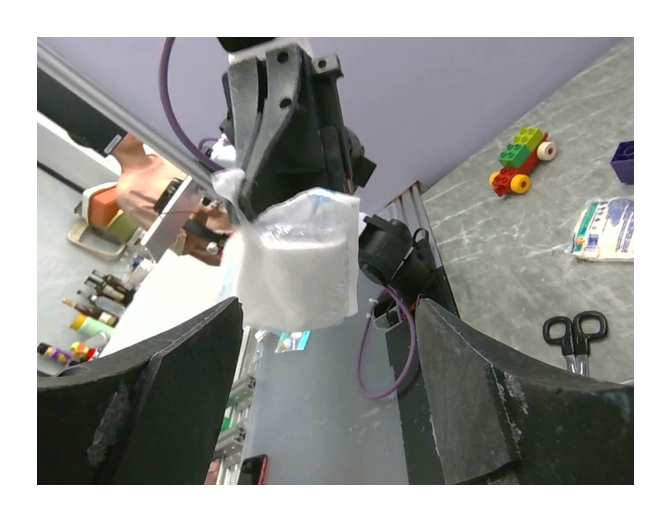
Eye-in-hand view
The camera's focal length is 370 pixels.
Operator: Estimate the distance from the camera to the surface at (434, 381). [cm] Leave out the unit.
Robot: 11.7
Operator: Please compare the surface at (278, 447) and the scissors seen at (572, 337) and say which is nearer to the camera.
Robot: scissors seen at (572, 337)
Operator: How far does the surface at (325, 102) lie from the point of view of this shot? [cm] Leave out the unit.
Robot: 24.3
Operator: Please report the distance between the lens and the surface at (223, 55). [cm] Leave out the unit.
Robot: 63.4
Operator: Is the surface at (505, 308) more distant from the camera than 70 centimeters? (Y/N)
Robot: N.
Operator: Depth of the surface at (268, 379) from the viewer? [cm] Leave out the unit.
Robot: 80.0
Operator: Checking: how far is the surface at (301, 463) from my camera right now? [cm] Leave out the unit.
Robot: 57.5
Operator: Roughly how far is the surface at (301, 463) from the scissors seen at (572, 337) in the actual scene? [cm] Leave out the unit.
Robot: 43.5
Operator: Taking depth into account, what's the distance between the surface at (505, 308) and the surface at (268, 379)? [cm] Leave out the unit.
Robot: 53.6
